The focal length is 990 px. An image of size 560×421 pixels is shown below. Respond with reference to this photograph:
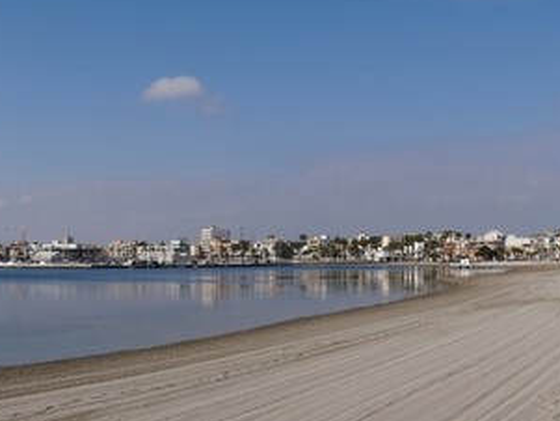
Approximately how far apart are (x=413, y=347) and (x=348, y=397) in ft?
25.6

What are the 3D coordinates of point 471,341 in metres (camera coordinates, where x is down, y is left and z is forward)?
(2.90, -4.23, 21.60)

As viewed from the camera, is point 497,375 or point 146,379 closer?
point 497,375

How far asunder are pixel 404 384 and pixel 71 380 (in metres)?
7.20

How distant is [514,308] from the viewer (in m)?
36.4

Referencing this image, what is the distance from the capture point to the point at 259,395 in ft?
47.0

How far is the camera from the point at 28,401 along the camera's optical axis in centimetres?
1586

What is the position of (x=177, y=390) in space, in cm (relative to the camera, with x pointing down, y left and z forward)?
(285, 160, 1598)

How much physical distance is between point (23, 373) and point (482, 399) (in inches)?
478

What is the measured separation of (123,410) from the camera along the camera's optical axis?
1398 centimetres

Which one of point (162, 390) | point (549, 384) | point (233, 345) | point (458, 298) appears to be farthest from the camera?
point (458, 298)

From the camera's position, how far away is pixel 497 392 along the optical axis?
515 inches

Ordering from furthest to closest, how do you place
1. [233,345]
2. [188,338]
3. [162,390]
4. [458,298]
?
[458,298], [188,338], [233,345], [162,390]

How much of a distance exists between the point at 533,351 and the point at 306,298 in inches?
1680

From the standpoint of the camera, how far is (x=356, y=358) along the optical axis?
1912 centimetres

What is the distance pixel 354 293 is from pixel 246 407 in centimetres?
5600

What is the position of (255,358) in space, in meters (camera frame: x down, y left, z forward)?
(3.11, 0.49, 20.99)

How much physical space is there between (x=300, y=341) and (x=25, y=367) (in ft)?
21.9

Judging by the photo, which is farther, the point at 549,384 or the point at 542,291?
the point at 542,291

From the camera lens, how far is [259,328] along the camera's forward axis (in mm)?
33962

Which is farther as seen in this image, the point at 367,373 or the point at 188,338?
the point at 188,338

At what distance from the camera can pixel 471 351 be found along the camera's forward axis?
1920cm

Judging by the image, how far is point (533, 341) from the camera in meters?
20.4
